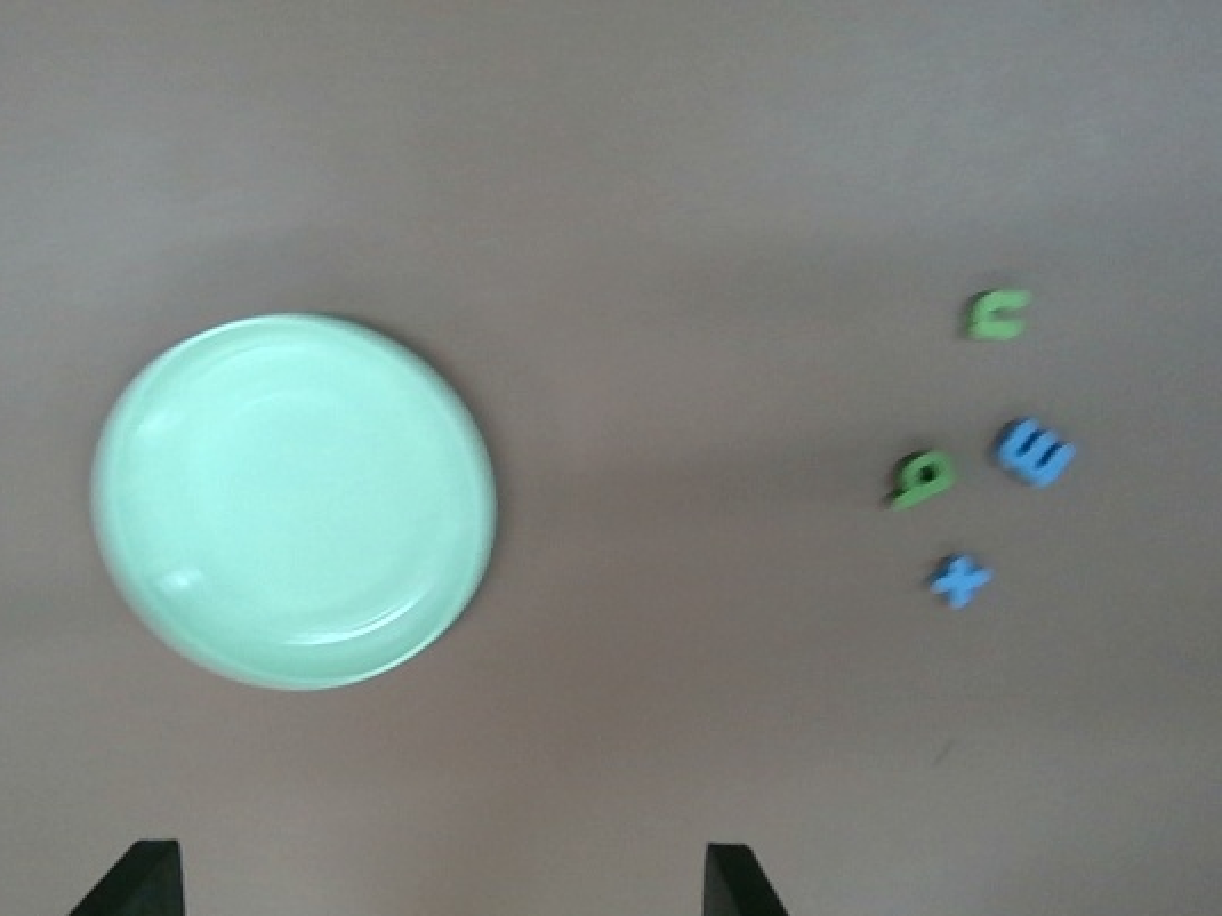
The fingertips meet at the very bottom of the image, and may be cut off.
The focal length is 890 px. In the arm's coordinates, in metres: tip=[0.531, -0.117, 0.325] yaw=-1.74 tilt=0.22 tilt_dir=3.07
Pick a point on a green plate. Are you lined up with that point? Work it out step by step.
Green plate: at (295, 492)
Spot straight below the gripper: (464, 493)
Error right in the image ≈ -0.091 m
Error up in the image ≈ 0.001 m
Image right, in the arm's axes = (cos(yaw), sin(yaw)) = (cos(-1.74), sin(-1.74)) = (-0.168, -0.986)
Image up, in the arm's axes = (-sin(yaw), cos(yaw)) = (0.986, -0.168)
Move = error right × image right + error up × image up = -0.091 × (-0.168, -0.986) + 0.001 × (0.986, -0.168) = (0.016, 0.090) m
Target = tip + move = (0.531, -0.117) + (0.016, 0.090) = (0.547, -0.027) m
Length of the move = √(0.016² + 0.090²) = 0.091 m
Lined up (within 0.02 m)? 0.091 ≥ 0.02, so no
